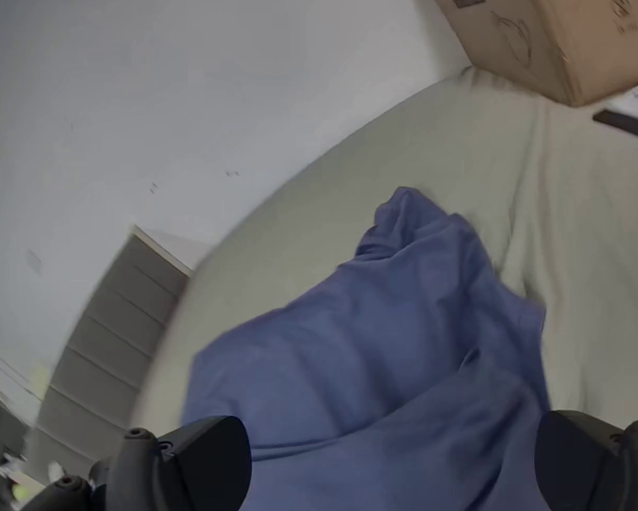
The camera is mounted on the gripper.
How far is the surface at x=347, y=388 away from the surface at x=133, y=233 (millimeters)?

1426 millimeters

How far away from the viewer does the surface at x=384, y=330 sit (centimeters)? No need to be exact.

29 centimeters

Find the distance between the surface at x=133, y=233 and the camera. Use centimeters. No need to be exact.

132 centimeters

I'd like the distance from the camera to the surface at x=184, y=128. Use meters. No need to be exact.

1.04 meters

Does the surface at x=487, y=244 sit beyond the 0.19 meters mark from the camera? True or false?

true

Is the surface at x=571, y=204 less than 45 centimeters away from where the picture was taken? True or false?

true

